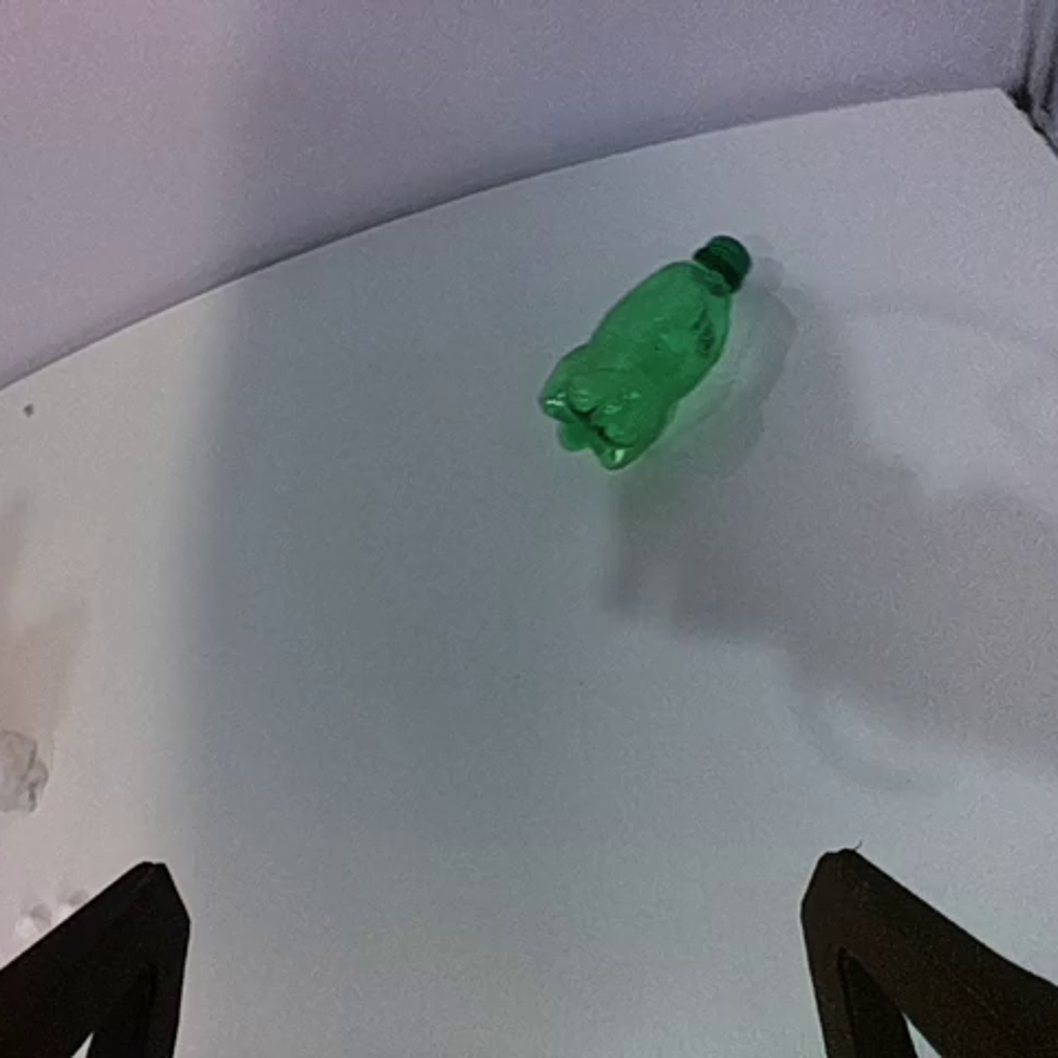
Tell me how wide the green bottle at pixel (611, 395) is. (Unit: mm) 58
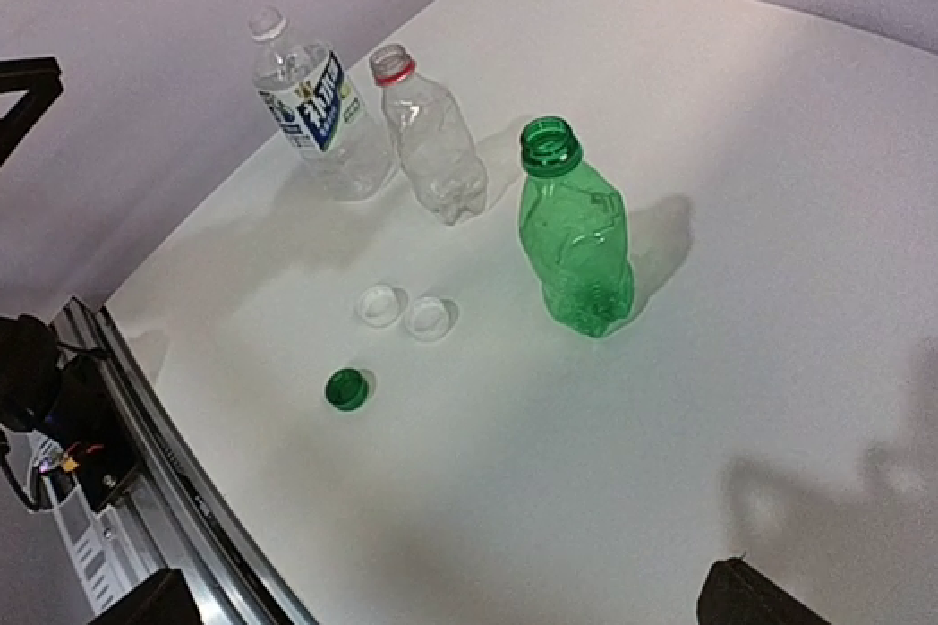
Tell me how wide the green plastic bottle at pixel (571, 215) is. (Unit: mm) 60
